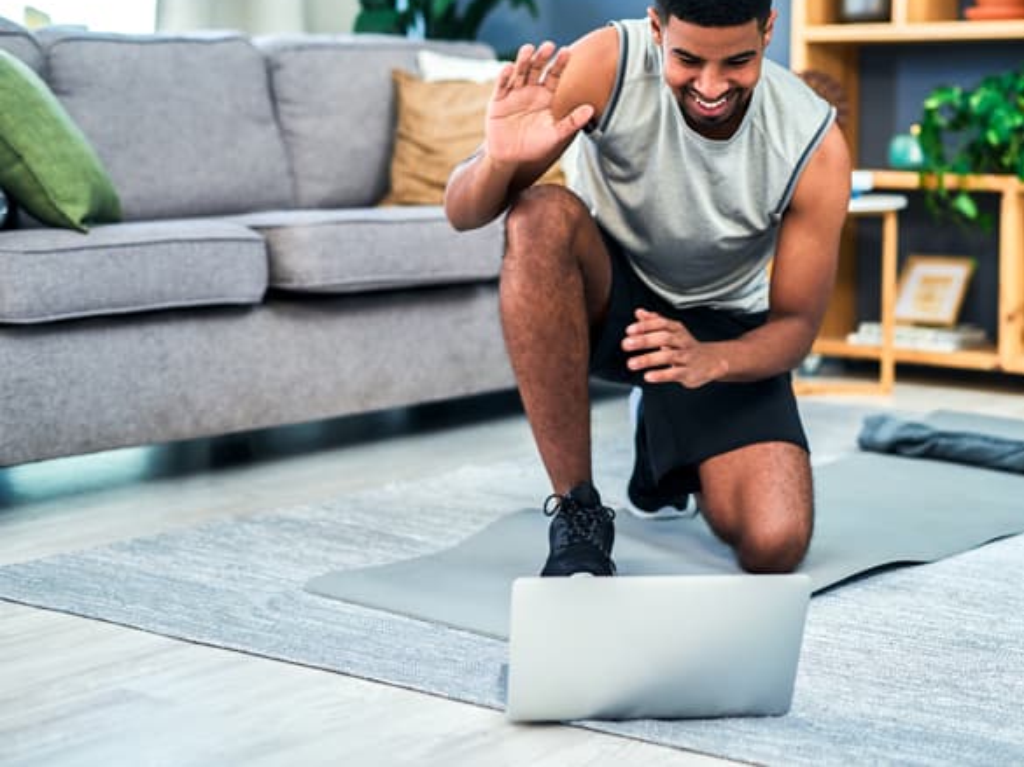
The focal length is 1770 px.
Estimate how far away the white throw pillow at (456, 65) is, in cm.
417.6
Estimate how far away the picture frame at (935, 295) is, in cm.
459.4
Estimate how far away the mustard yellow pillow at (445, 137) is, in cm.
400.4
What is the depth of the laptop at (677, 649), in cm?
176.3
